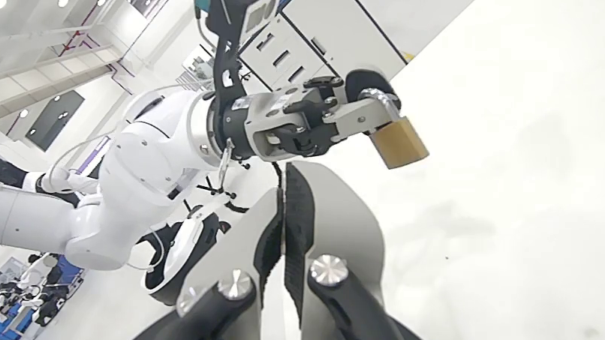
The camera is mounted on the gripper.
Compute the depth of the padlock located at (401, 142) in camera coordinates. 10.2 in
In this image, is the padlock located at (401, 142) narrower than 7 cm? Yes
